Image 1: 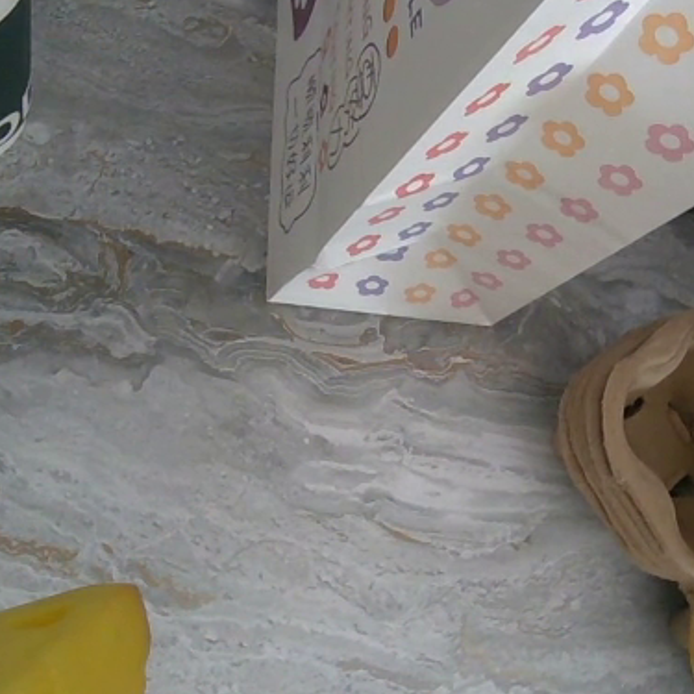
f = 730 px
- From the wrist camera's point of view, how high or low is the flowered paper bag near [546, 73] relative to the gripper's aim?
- up 0.055 meters
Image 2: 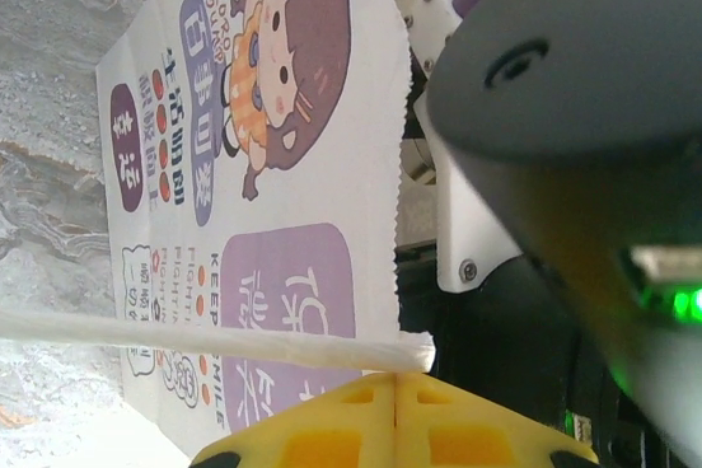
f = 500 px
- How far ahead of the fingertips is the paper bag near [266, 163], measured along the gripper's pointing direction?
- 0.069 meters
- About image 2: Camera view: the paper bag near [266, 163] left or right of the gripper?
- left
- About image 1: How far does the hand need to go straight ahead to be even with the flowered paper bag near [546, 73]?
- 0.138 meters
